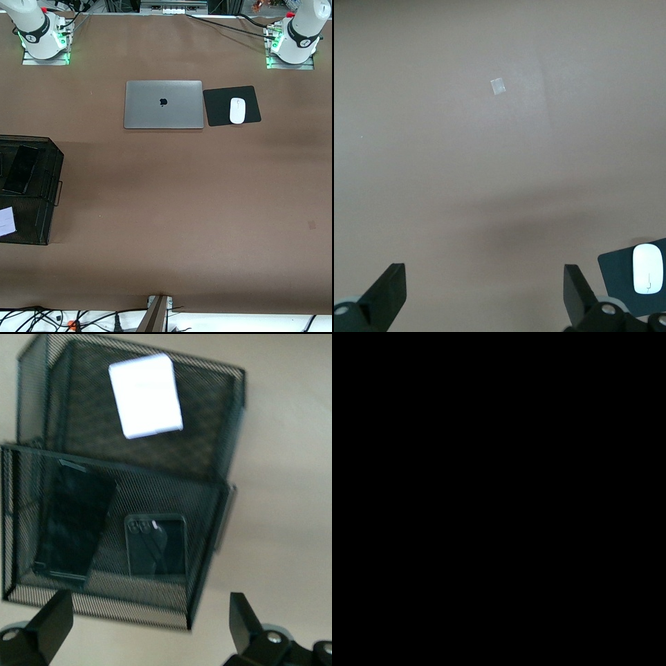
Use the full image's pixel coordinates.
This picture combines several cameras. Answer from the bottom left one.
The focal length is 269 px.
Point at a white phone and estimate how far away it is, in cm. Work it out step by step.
Pixel: (147, 396)
Endpoints: (138, 358), (153, 435)
Apparent size = sqrt((153 - 138)^2 + (435 - 358)^2) = 78 px
Real size ≈ 11.0 cm
Depth = focal length * real size / apparent size = 269 * 11.0 / 78 = 37.9 cm
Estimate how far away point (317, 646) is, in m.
0.099
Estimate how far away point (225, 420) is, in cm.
40.8
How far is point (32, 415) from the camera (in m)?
0.314
